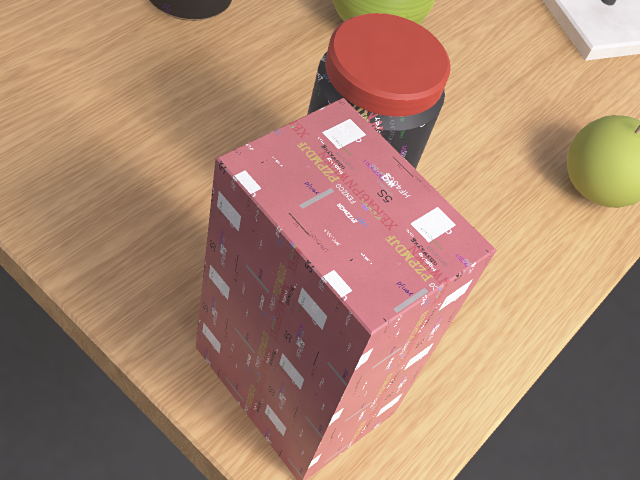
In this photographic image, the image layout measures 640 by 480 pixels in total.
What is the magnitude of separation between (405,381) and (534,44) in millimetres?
369

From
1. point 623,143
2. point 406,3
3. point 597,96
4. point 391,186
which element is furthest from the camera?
point 597,96

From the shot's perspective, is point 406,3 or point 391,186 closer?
point 391,186

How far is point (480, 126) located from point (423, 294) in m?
0.318

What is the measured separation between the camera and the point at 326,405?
0.335 metres

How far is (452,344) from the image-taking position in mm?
470

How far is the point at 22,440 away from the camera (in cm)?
103.8

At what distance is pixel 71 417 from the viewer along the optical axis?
1.066 m

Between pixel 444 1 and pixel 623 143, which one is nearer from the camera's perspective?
pixel 623 143

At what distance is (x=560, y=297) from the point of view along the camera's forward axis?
0.504 metres

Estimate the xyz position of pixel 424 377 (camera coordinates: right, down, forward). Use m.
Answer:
(0.059, 0.078, 0.454)

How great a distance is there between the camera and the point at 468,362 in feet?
1.526

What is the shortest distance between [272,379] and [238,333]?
2.7cm

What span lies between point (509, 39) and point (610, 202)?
183 mm

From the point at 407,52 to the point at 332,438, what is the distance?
0.190 m

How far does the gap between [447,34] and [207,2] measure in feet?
0.629

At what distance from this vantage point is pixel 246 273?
0.338 meters

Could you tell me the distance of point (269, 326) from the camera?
34.5cm

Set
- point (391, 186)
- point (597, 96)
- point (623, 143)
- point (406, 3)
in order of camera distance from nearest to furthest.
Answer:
1. point (391, 186)
2. point (623, 143)
3. point (406, 3)
4. point (597, 96)

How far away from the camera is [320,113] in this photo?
0.334 m

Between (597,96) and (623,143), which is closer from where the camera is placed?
(623,143)

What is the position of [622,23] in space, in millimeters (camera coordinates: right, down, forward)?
(249, -179, 659)

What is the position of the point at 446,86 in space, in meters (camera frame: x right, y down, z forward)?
(0.095, -0.115, 0.599)
